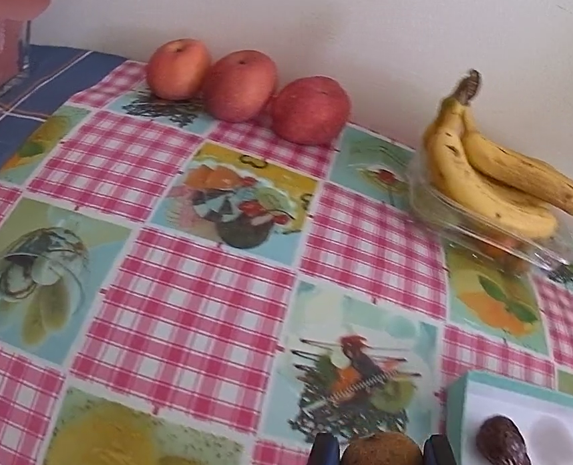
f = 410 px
Comparing how far the point at (493, 345) and the point at (523, 24) are from the camera, the nearer is the point at (493, 345).
Looking through the camera, the point at (260, 229) is about 0.324m away.
Relative to the camera, the point at (440, 53) is deeper than the point at (442, 387) by 0.141m.
Measured in 3D, the distance from the point at (260, 229) to the point at (523, 24) is 0.352m.
The segment joining the point at (493, 345) and the point at (440, 53) has a length of 0.320m.
The camera is separated from the point at (294, 126) by 0.400m.
The estimated depth of the point at (306, 152) from the camera is 0.423m.
